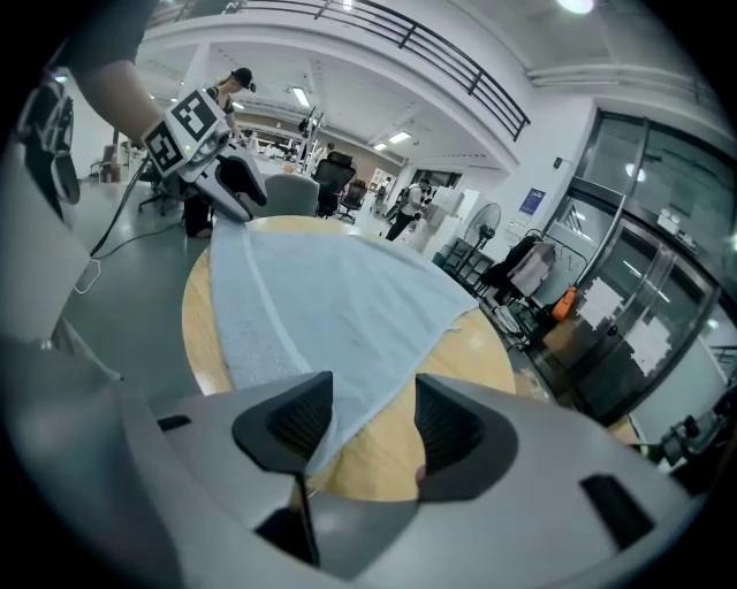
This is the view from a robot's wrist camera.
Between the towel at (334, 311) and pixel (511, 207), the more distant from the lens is pixel (511, 207).
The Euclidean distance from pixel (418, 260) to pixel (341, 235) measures 23.1 cm.
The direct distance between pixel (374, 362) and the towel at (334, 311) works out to 7.7 cm.
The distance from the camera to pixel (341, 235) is 42.0 cm.
